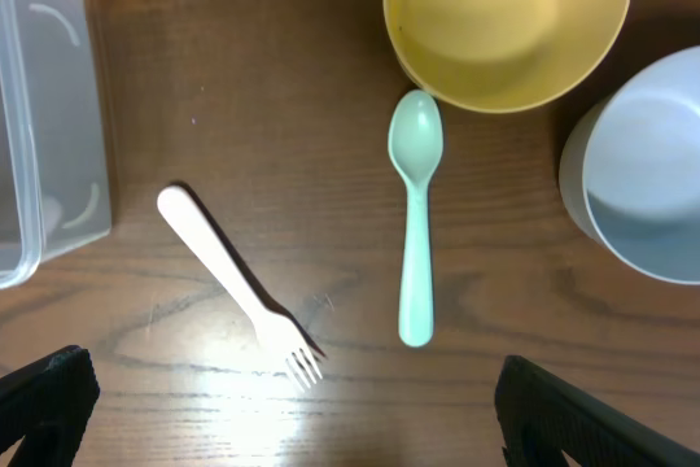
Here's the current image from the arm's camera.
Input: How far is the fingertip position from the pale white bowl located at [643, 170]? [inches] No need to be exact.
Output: around 11 inches
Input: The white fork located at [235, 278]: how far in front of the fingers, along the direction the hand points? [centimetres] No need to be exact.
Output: around 17 centimetres
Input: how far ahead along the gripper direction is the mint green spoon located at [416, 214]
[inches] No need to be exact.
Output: around 7 inches
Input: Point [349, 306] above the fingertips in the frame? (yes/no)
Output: yes
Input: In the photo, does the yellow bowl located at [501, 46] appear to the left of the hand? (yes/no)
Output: no
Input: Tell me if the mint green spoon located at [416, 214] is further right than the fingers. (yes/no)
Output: yes
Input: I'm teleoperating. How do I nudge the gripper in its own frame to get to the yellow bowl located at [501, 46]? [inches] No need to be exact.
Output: right by 5 inches / up by 3 inches / forward by 8 inches
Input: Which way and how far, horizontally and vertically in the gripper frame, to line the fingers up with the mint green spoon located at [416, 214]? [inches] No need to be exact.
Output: right by 3 inches / down by 1 inch
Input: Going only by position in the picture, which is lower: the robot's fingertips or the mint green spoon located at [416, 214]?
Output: the robot's fingertips
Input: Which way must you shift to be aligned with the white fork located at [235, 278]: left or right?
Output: left
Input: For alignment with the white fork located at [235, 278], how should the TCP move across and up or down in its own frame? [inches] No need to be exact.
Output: left by 1 inch / down by 3 inches
